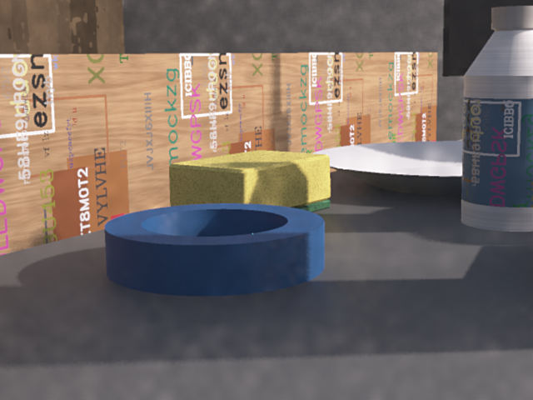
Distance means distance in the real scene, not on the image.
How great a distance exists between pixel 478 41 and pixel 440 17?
8.185 ft

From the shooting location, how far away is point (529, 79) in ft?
1.672

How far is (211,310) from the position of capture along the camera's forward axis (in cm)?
37.0

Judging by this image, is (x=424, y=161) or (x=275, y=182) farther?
(x=424, y=161)

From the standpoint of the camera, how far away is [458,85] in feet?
11.973

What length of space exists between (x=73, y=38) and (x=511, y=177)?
3758 mm

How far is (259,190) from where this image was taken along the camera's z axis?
1.797ft

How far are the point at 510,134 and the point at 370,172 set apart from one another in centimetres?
14.5

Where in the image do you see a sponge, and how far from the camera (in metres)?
[253, 180], 0.542 metres

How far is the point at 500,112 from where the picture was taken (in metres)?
0.517

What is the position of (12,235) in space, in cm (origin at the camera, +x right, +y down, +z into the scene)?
(-27.9, 3.9, 94.0)

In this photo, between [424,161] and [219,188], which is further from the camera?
[424,161]

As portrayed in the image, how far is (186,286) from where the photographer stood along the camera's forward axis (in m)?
0.392

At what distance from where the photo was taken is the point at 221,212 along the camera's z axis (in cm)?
48.1

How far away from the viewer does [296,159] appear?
58.5 cm

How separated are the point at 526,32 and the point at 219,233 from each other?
22.4cm

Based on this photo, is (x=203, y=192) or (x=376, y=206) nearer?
(x=203, y=192)

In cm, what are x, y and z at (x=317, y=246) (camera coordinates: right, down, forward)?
(2.5, 2.3, 42.3)
